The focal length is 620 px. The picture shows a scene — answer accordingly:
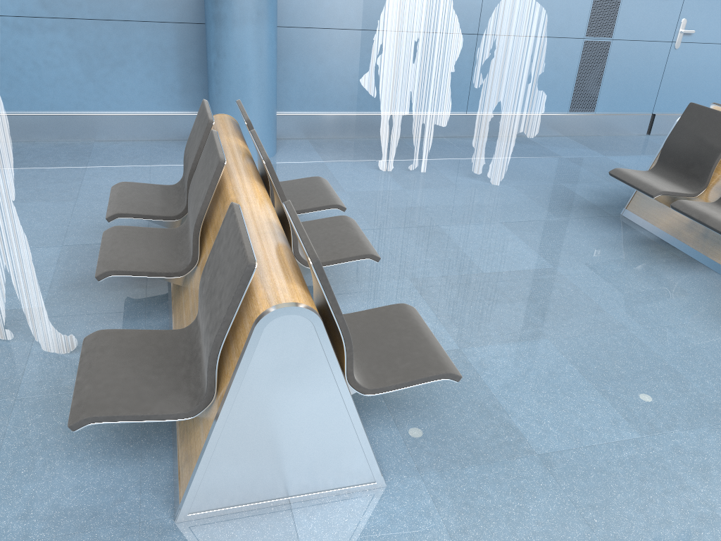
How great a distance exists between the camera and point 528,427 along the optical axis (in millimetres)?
2590

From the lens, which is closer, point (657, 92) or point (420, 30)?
point (420, 30)

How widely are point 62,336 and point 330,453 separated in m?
1.43

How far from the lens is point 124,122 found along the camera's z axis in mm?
5683

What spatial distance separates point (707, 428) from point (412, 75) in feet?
11.5

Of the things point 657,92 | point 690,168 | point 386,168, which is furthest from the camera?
point 657,92

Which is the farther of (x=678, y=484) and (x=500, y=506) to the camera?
(x=678, y=484)

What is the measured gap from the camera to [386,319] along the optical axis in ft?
8.22

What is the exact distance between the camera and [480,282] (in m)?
3.71

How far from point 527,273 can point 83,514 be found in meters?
2.77

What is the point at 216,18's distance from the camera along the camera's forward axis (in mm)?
4964

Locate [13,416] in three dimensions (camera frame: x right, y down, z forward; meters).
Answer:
(-1.36, 0.57, 2.44)

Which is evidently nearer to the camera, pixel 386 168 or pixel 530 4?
pixel 530 4

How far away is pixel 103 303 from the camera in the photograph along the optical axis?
3228mm

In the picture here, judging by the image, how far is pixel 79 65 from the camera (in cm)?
539

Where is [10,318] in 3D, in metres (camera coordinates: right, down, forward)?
(-1.71, 0.23, 3.05)

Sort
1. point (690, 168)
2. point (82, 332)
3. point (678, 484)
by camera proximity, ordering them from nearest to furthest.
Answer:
point (678, 484), point (82, 332), point (690, 168)

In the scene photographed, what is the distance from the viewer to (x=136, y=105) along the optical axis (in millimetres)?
5671

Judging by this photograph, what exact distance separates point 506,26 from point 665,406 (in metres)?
3.22

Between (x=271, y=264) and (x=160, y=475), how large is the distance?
887 millimetres

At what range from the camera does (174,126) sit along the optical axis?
582 cm

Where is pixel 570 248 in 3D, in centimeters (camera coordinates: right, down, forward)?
(143, -15, 426)

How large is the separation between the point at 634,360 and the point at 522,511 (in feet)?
4.14
